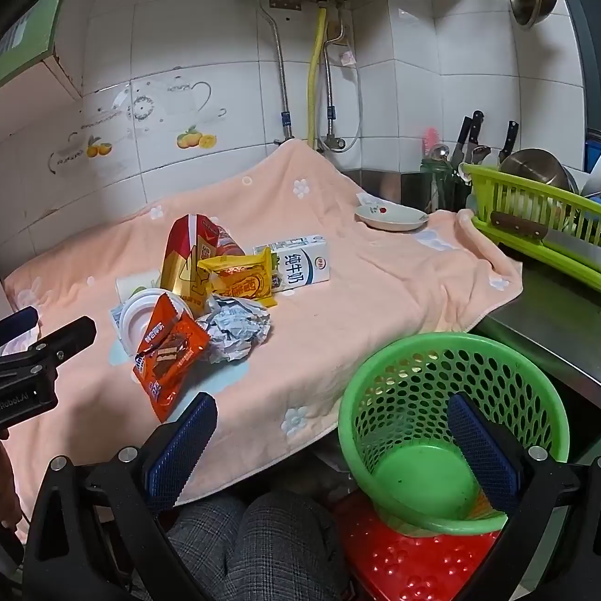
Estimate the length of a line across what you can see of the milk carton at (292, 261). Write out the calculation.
Real span ≈ 7.1 cm
Endpoints: (288, 240), (298, 286)
Span in the image = √((298 − 288)² + (286 − 240)²) = 47 px
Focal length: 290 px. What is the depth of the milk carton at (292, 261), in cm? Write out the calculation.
Distance = focal length × real span ÷ span in the image = 290 × 7.1 ÷ 47 = 43.8 cm
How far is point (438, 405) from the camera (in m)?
0.42
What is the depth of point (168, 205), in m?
0.55
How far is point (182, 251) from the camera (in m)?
0.32
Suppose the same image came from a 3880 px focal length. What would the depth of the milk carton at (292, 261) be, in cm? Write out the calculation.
Distance = focal length × real span ÷ span in the image = 3880 × 7.1 ÷ 47 = 586.1 cm
